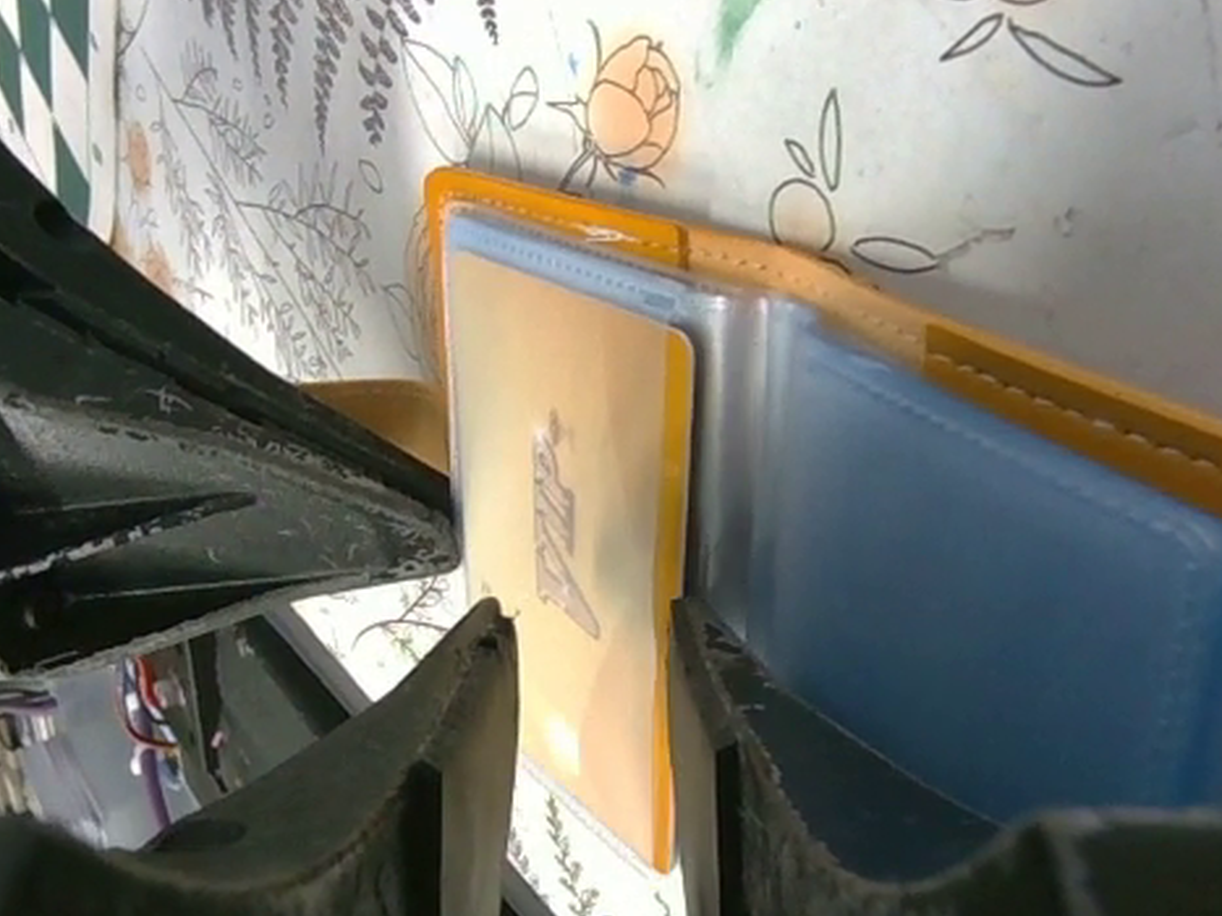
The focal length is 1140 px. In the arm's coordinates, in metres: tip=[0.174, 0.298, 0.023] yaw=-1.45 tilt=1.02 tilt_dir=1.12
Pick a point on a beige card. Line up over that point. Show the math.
Beige card: pixel (566, 367)
Where the gripper would land: (638, 605)
Offset right in the image ~ -0.015 m
Offset up in the image ~ 0.030 m
Image right, in the arm's axes = (cos(yaw), sin(yaw)) = (cos(-1.45), sin(-1.45)) = (0.121, -0.993)
Image up, in the arm's axes = (-sin(yaw), cos(yaw)) = (0.993, 0.121)
Move = offset right * image right + offset up * image up = -0.015 * (0.121, -0.993) + 0.030 * (0.993, 0.121) = (0.028, 0.019) m
New position = tip + move = (0.174, 0.298) + (0.028, 0.019) = (0.202, 0.317) m
Distance to move = sqrt(0.028**2 + 0.019**2) = 0.034 m
Lined up already (within 0.02 m)? 0.034 >= 0.02, so no
